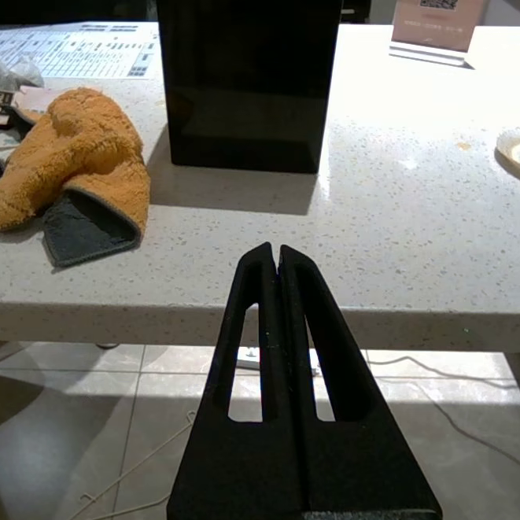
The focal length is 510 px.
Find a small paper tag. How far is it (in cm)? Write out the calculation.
Pixel: (432, 22)
Edge pixels: (393, 26), (476, 26)
Span in the image = 476 - 393 = 83 px
True span ≈ 10.3 cm
Distance from the camera = focal length × true span / span in the image = 510 × 10.3 / 83 = 63.3 cm
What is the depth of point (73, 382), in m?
1.367
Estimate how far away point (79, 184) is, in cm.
38.1
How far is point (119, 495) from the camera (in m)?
1.156
